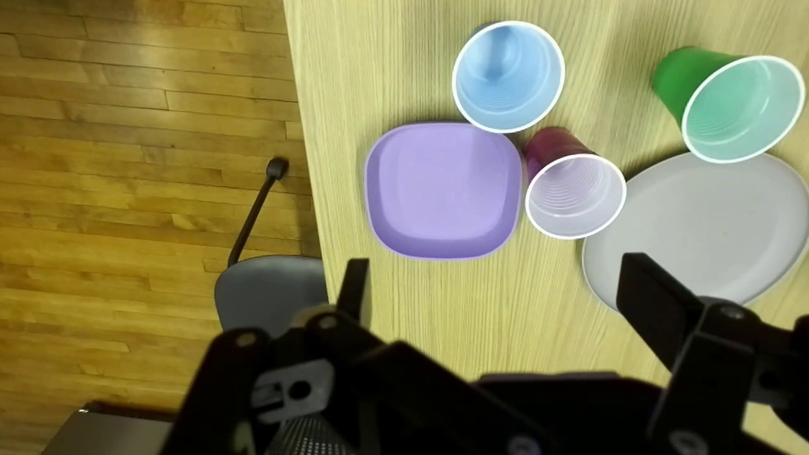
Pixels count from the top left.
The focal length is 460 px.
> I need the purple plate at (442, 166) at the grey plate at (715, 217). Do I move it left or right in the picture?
right
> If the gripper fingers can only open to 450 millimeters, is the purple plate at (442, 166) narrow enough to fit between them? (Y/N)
Y
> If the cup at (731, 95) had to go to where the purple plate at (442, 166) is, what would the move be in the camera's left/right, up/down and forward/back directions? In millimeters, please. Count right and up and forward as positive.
[-274, -55, 106]
